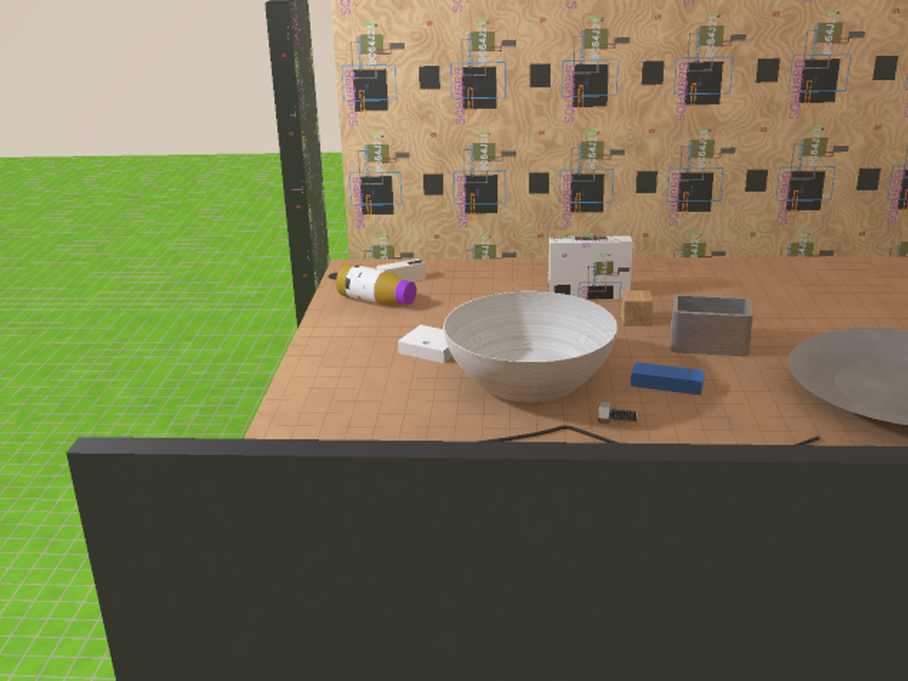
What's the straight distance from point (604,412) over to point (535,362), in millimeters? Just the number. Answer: 85
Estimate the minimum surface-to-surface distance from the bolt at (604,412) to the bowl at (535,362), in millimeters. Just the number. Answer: 33
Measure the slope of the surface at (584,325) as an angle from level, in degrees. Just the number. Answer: 64
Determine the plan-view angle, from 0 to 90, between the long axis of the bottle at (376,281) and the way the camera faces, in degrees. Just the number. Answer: 58
